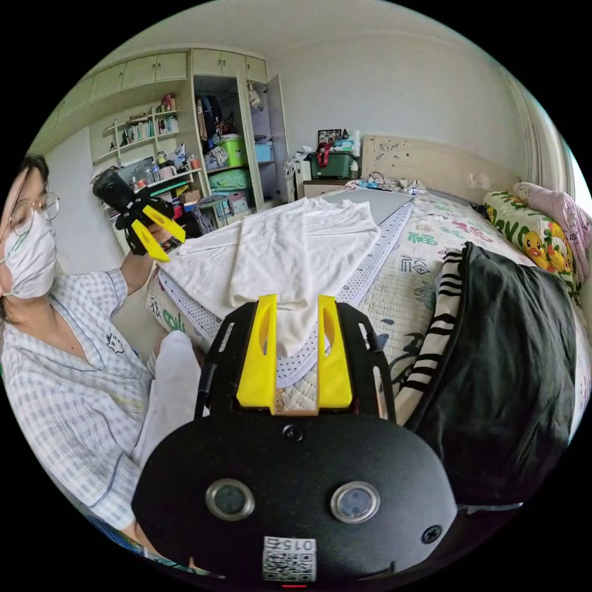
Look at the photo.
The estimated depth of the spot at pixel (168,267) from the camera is 40 centimeters.
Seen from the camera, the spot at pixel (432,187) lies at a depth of 138 centimeters.
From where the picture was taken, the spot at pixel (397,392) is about 17 centimeters away.
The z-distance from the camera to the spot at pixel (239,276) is 32 centimeters.
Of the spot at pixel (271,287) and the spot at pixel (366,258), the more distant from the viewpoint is the spot at pixel (366,258).
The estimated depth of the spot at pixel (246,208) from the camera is 248 centimeters.
